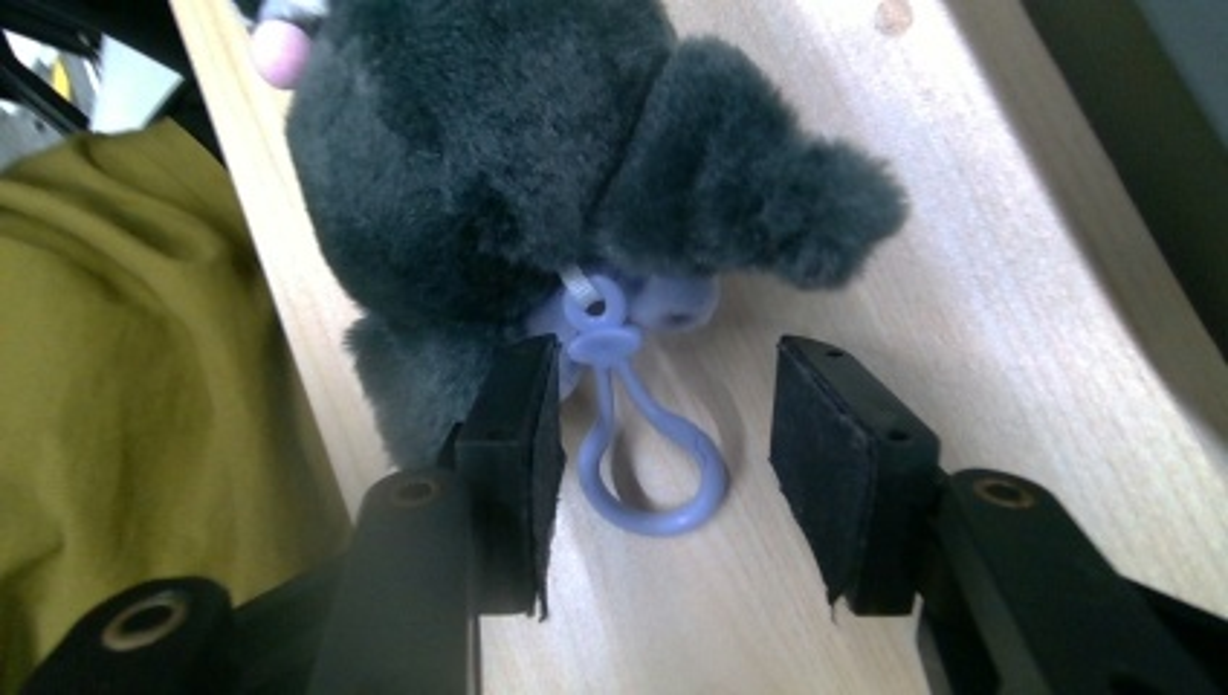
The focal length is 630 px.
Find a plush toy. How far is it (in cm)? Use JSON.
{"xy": [534, 143], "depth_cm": 8.5}
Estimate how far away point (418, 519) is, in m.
0.064
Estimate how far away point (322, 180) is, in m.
0.095
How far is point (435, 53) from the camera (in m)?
0.083
